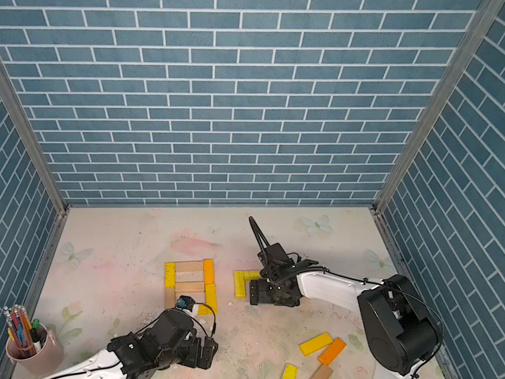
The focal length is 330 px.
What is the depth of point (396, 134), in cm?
104.6
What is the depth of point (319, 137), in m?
1.054
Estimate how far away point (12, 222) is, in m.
0.963
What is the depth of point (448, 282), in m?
0.925
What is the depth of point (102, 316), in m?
0.957
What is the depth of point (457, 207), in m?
0.894
